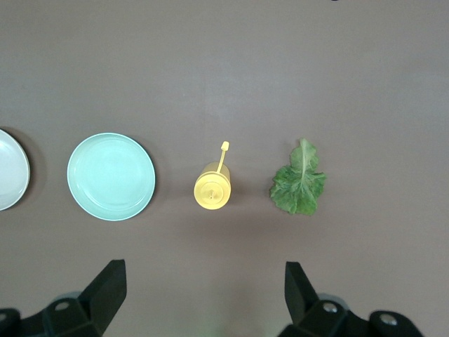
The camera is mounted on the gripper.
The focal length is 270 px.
[request] tool tip to the yellow squeeze bottle, distance please
Give it in inches.
[reply] 11.3 inches.
